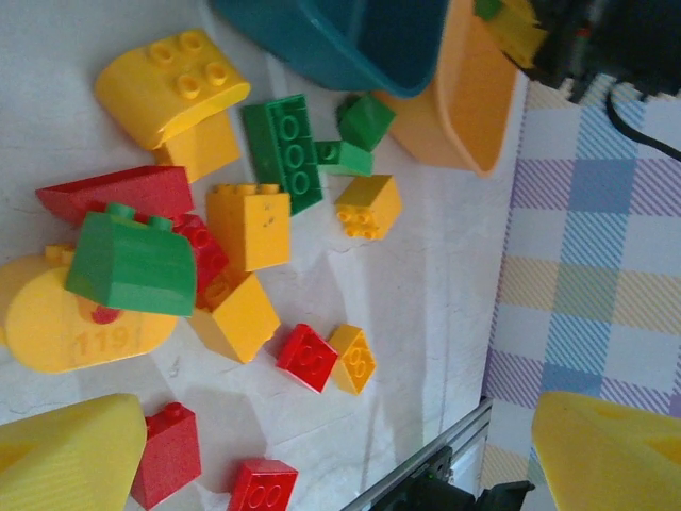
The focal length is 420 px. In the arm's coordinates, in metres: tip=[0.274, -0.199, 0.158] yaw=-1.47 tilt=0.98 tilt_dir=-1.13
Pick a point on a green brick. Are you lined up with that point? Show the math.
Green brick: at (131, 265)
Spot straight below the gripper: (99, 324)
Error right in the picture ≈ 0.000 m
Error up in the picture ≈ 0.025 m
Picture right, in the arm's axes = (cos(yaw), sin(yaw)) = (cos(-1.47), sin(-1.47)) = (0.101, -0.995)
Picture up, in the arm's axes = (-sin(yaw), cos(yaw)) = (0.995, 0.101)
Move = error right × picture right + error up × picture up = 0.000 × (0.101, -0.995) + 0.025 × (0.995, 0.101) = (0.025, 0.003) m
Goal = tip + move = (0.274, -0.199) + (0.025, 0.003) = (0.299, -0.196) m
Distance to move = √(0.025² + 0.003²) = 0.025 m
Lined up (within 0.02 m)? 0.025 ≥ 0.02, so no
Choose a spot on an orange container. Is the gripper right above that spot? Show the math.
Orange container: at (427, 128)
Spot straight below the gripper: (99, 324)
Error right in the picture ≈ 0.231 m
Error up in the picture ≈ 0.090 m
Picture right, in the arm's axes = (cos(yaw), sin(yaw)) = (cos(-1.47), sin(-1.47)) = (0.101, -0.995)
Picture up, in the arm's axes = (-sin(yaw), cos(yaw)) = (0.995, 0.101)
Move = error right × picture right + error up × picture up = 0.231 × (0.101, -0.995) + 0.090 × (0.995, 0.101) = (0.113, -0.221) m
Goal = tip + move = (0.274, -0.199) + (0.113, -0.221) = (0.387, -0.420) m
Distance to move = √(0.113² + (-0.221)²) = 0.248 m
Lined up (within 0.02 m)? 0.248 ≥ 0.02, so no
